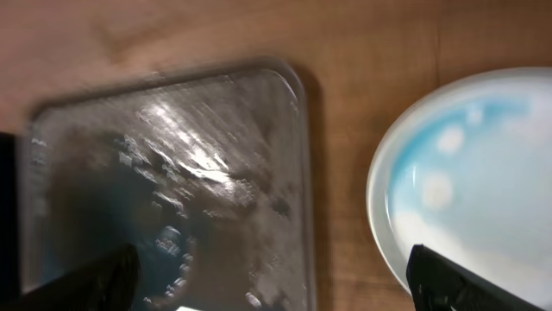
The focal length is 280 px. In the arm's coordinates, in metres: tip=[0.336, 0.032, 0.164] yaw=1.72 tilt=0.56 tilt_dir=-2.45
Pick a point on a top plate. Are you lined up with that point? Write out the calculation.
Top plate: at (474, 190)
Spot straight below the gripper: (330, 200)
Gap right in the picture ≈ 0.113 m
Gap up in the picture ≈ 0.013 m
Picture right, in the arm's axes = (cos(yaw), sin(yaw)) = (cos(1.72), sin(1.72)) = (-0.149, 0.989)
Picture up, in the arm's axes = (-sin(yaw), cos(yaw)) = (-0.989, -0.149)
Move = gap right · picture right + gap up · picture up = 0.113 · (-0.149, 0.989) + 0.013 · (-0.989, -0.149) = (-0.030, 0.110) m
New position = tip + move = (0.336, 0.032) + (-0.030, 0.110) = (0.306, 0.142) m
Distance to move = √((-0.030)² + 0.110²) = 0.114 m
Lined up (within 0.02 m)? 0.114 ≥ 0.02, so no
